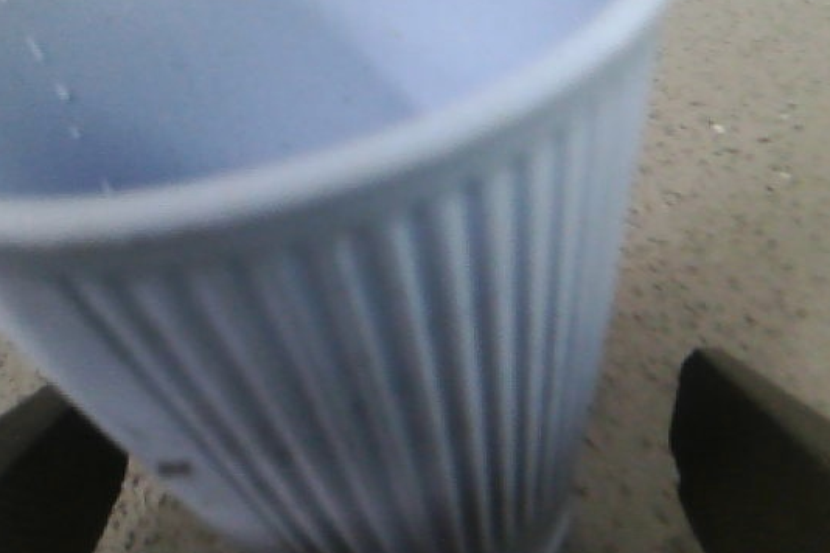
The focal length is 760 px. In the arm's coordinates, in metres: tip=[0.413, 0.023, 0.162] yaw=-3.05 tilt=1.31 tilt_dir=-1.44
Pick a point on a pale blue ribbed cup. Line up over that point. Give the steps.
Pale blue ribbed cup: pixel (277, 118)
Going straight down, the gripper lands at: (455, 544)
Error right in the picture ≈ -0.015 m
Error up in the picture ≈ 0.032 m
Picture right, in the arm's axes = (cos(yaw), sin(yaw)) = (cos(-3.05), sin(-3.05)) = (-0.996, -0.091)
Picture up, in the arm's axes = (-sin(yaw), cos(yaw)) = (0.091, -0.996)
Move = error right × picture right + error up × picture up = -0.015 × (-0.996, -0.091) + 0.032 × (0.091, -0.996) = (0.018, -0.031) m
Target = tip + move = (0.413, 0.023) + (0.018, -0.031) = (0.431, -0.008) m
Distance to move = √(0.018² + (-0.031)²) = 0.036 m
Lined up to begin with (within 0.02 m)? 0.036 ≥ 0.02, so no
